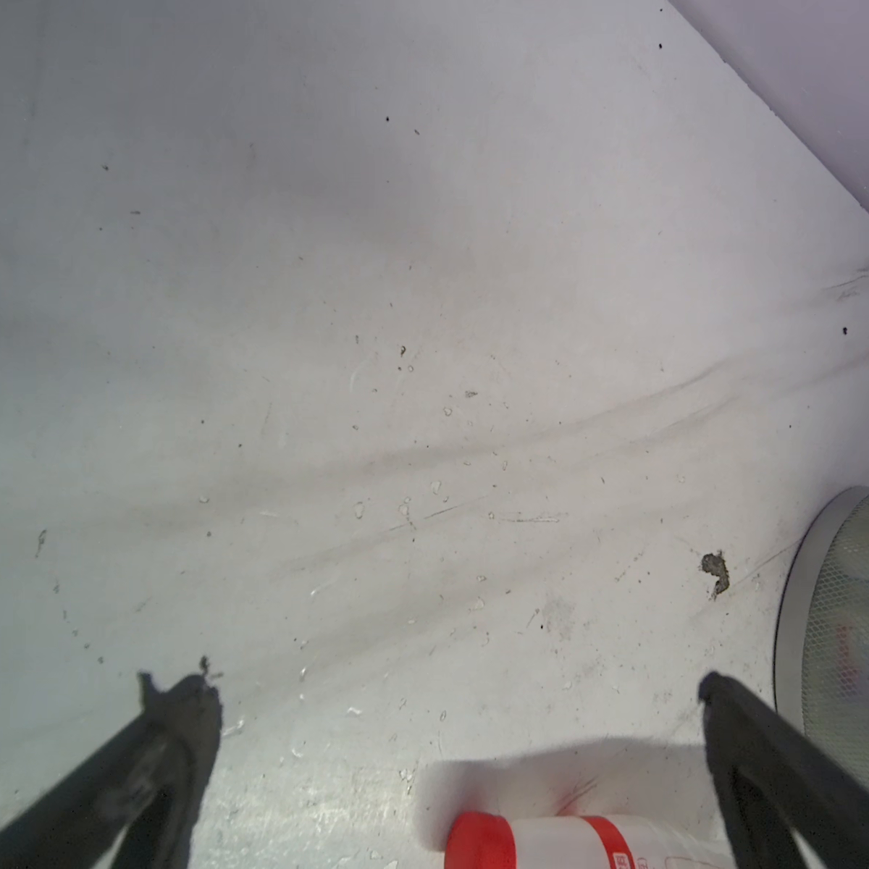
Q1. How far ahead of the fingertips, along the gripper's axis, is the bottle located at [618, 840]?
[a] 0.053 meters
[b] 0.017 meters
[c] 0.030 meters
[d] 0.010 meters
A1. [a] 0.053 meters

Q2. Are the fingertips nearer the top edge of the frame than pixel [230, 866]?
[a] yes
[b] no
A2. [a] yes

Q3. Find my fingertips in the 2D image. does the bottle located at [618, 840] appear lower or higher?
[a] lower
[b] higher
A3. [a] lower

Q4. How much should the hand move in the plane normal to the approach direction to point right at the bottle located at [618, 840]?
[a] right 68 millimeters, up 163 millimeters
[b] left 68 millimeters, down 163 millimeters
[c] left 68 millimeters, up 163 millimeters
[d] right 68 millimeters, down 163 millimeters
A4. [d] right 68 millimeters, down 163 millimeters

